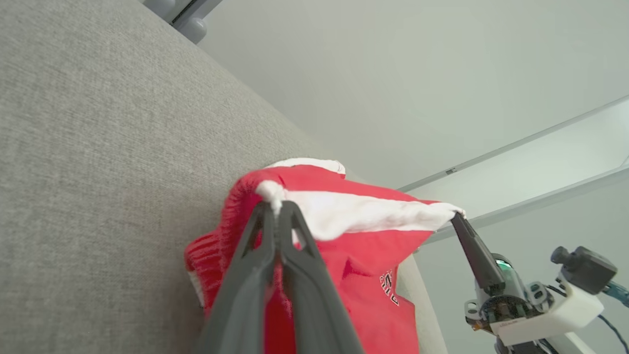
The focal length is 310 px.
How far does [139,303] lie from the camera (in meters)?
0.11

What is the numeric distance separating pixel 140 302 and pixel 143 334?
0.01 metres

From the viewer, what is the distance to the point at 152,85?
175mm

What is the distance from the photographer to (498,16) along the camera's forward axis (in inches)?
27.22

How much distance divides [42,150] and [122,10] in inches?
5.12

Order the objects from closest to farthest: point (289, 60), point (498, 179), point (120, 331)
1. point (120, 331)
2. point (289, 60)
3. point (498, 179)

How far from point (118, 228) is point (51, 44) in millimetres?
91

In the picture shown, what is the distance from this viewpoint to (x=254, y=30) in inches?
23.04

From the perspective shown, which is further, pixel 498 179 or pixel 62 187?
pixel 498 179

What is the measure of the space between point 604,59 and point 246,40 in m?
0.98

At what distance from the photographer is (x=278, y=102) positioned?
759 mm

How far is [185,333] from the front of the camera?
4.77 inches

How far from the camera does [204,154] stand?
18.6 centimetres

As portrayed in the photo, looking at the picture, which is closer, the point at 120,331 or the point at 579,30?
the point at 120,331

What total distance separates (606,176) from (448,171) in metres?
0.51

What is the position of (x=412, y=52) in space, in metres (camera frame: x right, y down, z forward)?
(0.221, -0.280, 0.722)

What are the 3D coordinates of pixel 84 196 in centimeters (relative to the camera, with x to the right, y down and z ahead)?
(-8.9, 0.7, 10.9)

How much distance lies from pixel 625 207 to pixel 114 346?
1494 mm

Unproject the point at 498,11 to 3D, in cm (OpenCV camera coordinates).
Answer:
(38.5, -34.8, 68.0)

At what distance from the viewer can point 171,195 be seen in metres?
0.15

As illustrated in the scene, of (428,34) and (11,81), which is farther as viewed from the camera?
(428,34)

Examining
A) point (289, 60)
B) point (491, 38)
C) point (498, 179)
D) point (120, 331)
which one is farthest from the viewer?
point (498, 179)

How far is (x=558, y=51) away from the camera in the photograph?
0.83m
